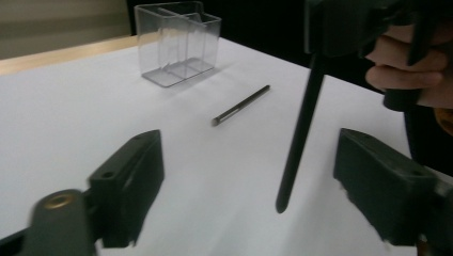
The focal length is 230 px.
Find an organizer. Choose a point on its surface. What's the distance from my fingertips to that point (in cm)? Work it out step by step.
Where the fingertips would meet: pixel (246, 143), depth ≈ 11.4 cm
Organizer: pixel (178, 31), depth ≈ 31.3 cm
Forward = object depth − fingertip depth = 31.3 − 11.4 = 19.9 cm
Right of the fingertips ≈ -7.4 cm
Down from the fingertips ≈ -13.9 cm
Distance = √(forward² + right² + down²) = √(19.9² + (-7.4)² + (-13.9)²) = 25.4 cm
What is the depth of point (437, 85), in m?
0.18
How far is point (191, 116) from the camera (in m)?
0.30
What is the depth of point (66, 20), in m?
1.27
